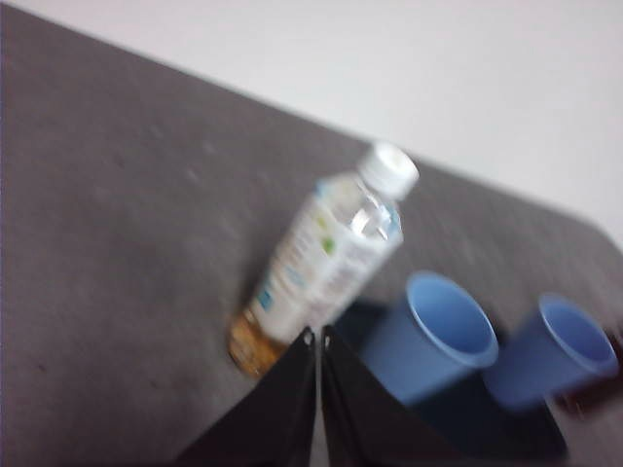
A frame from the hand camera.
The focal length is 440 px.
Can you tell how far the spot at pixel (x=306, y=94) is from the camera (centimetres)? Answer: I'd estimate 75.1 centimetres.
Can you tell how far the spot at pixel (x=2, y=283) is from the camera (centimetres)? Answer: I'd estimate 33.3 centimetres.
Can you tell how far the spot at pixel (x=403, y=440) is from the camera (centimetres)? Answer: I'd estimate 7.1 centimetres.
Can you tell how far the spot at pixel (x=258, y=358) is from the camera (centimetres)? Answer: I'd estimate 35.7 centimetres.
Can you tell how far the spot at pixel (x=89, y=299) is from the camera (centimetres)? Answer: I'd estimate 35.6 centimetres.
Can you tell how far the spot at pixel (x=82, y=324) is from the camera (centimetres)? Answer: I'd estimate 33.9 centimetres.
